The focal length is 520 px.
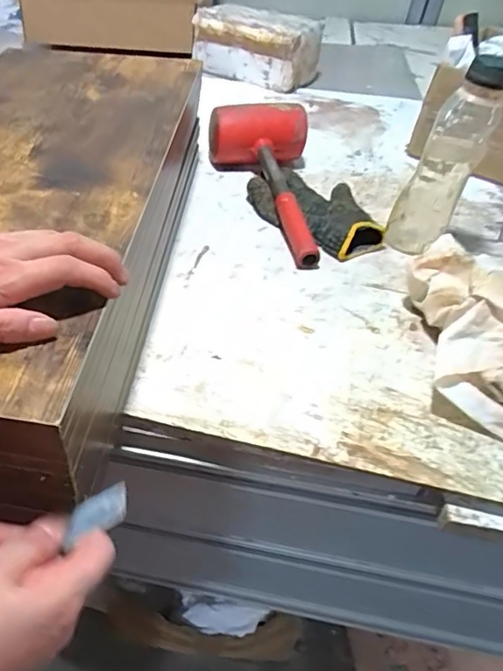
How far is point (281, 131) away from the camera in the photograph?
0.713m

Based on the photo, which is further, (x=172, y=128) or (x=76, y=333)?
(x=172, y=128)

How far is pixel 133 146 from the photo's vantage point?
0.480m

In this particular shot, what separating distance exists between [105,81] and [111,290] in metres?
0.409

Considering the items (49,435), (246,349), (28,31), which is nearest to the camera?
(49,435)

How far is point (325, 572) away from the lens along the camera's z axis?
547 mm

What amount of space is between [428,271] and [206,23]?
0.765 meters

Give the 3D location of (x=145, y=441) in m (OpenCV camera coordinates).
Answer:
(-0.092, 0.088, 0.430)

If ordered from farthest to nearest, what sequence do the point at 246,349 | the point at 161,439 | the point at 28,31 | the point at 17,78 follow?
the point at 28,31
the point at 17,78
the point at 246,349
the point at 161,439

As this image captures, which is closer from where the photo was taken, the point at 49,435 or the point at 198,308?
the point at 49,435

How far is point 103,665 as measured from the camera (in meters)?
1.042

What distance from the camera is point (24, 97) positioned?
0.545 meters

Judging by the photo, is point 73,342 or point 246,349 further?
point 246,349

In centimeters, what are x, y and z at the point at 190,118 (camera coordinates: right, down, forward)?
(-8.8, -29.4, 71.5)

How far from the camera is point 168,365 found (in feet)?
1.536

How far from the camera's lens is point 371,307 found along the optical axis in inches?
22.19

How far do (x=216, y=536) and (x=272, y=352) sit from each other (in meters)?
0.196

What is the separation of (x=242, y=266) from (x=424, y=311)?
7.39 inches

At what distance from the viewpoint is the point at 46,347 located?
0.919 feet

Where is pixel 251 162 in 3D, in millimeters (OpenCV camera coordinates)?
(-7, -242, 753)

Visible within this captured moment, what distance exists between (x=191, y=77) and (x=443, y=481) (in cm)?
52.0

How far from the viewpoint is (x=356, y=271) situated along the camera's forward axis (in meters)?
0.610

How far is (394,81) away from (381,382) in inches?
39.06
